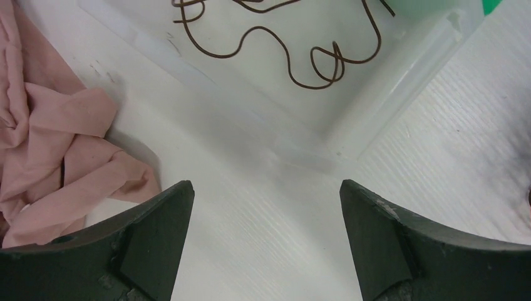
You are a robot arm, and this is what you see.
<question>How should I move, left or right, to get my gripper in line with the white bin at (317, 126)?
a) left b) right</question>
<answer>b) right</answer>
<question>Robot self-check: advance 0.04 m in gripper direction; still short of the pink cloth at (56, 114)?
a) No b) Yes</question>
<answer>b) Yes</answer>
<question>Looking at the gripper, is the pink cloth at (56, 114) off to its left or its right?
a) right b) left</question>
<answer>b) left</answer>
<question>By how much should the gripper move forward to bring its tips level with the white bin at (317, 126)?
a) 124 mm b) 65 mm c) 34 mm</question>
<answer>b) 65 mm</answer>
